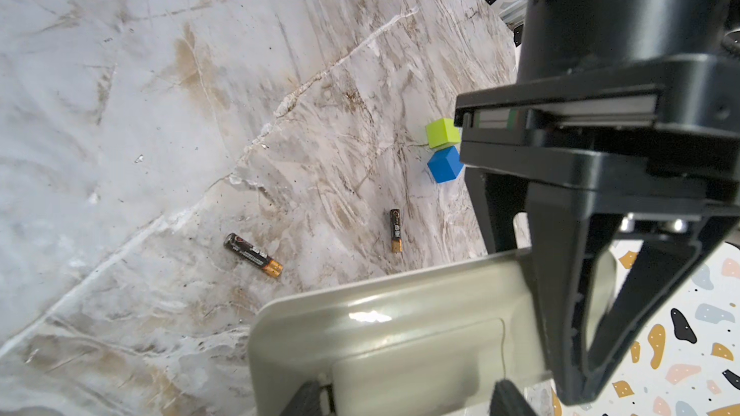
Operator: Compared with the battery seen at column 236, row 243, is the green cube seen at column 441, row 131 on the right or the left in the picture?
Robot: Right
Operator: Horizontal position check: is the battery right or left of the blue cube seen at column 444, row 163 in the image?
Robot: Left
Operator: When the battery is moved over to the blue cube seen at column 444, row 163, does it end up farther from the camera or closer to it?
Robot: Farther
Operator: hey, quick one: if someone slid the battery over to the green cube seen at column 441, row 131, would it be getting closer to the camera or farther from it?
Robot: Farther
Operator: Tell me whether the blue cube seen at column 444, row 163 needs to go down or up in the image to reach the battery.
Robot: Down
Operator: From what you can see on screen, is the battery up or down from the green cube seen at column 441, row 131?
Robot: Down
